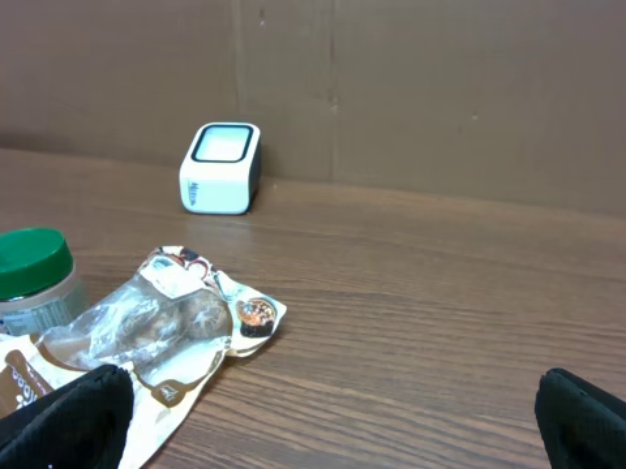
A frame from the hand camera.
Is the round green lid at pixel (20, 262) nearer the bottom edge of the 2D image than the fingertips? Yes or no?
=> no
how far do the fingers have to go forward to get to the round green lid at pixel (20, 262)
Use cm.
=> approximately 19.0 centimeters
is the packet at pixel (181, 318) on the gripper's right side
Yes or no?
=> no
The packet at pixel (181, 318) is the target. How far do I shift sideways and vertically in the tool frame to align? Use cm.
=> left 12.0 centimeters, down 12.3 centimeters
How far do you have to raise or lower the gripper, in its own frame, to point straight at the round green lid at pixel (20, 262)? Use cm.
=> down 7.3 centimeters
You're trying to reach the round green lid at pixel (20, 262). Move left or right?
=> left
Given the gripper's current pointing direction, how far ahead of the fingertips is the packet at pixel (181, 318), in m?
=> approximately 0.194 meters
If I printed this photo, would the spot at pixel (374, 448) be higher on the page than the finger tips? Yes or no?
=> no
